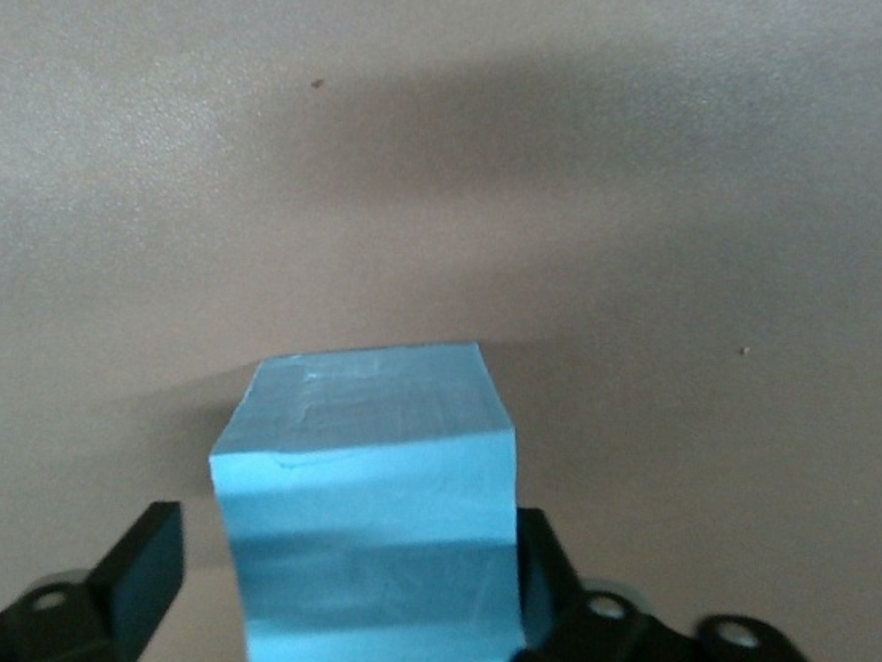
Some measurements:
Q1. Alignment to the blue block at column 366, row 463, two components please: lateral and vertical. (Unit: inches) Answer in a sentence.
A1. Move 0.3 inches right and 1.5 inches up.

